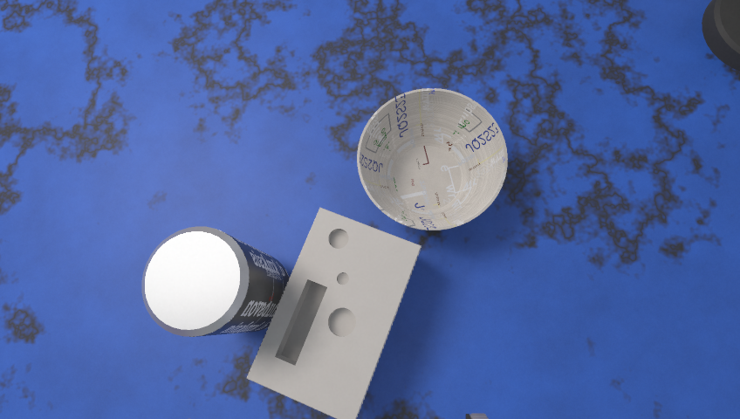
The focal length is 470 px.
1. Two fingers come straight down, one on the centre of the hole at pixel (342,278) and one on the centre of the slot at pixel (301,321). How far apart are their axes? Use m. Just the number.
0.042
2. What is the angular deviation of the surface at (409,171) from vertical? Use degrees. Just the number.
90
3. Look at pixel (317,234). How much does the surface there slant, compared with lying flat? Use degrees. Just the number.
0
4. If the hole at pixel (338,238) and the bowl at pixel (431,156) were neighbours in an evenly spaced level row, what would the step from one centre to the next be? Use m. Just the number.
0.093
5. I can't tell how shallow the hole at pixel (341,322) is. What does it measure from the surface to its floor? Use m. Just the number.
0.007
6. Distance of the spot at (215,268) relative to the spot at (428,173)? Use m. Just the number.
0.201
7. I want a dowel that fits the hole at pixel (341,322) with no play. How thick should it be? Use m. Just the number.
0.020
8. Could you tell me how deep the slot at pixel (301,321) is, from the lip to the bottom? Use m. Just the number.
0.018
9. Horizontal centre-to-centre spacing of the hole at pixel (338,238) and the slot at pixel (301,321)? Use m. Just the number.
0.064
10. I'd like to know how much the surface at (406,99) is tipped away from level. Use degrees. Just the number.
78
